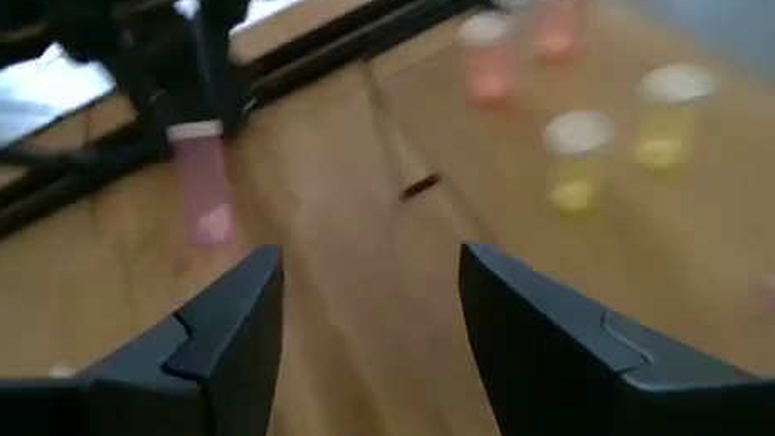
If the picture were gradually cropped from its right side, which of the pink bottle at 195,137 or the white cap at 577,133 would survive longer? The pink bottle.
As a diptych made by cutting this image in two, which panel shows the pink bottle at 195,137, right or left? Left.
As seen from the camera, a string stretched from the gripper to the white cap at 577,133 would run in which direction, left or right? Right.
